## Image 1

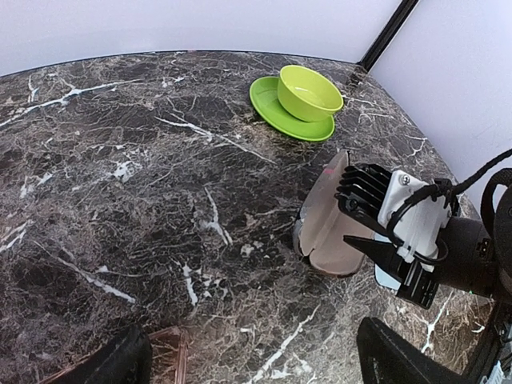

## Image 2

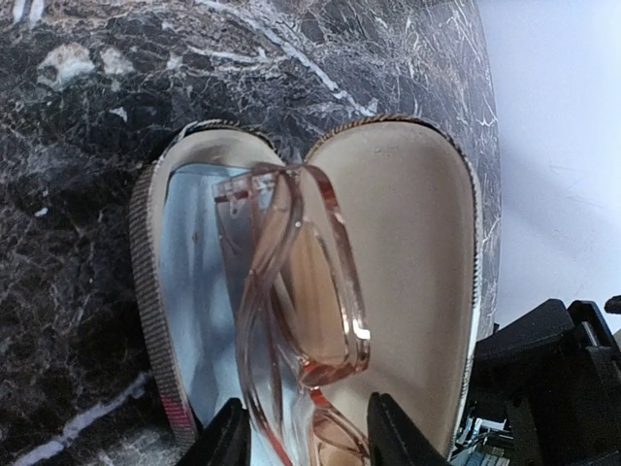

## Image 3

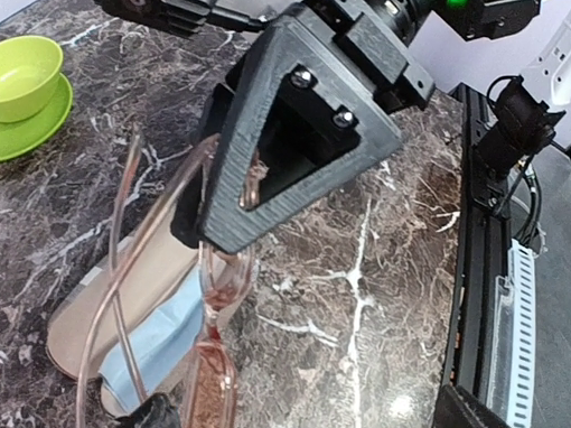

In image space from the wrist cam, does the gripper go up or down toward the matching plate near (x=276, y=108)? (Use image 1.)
For pointing at the matching plate near (x=276, y=108), the required shift in the wrist image is up.
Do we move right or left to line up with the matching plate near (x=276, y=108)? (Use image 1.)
Horizontally, the matching plate near (x=276, y=108) is offset from the gripper to the right.
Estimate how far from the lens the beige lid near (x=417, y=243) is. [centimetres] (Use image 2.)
The distance between the lens and the beige lid near (x=417, y=243) is 9.4 cm.
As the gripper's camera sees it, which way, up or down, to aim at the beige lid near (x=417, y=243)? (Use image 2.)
Judging by the wrist camera, the tool tip reaches alignment with the beige lid near (x=417, y=243) by moving up.
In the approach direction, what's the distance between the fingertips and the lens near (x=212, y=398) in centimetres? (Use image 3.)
Measured along the approach axis, the fingertips are short of the lens near (x=212, y=398) by 2.9 cm.
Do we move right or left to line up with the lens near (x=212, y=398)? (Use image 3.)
The lens near (x=212, y=398) is positioned to the gripper's left.
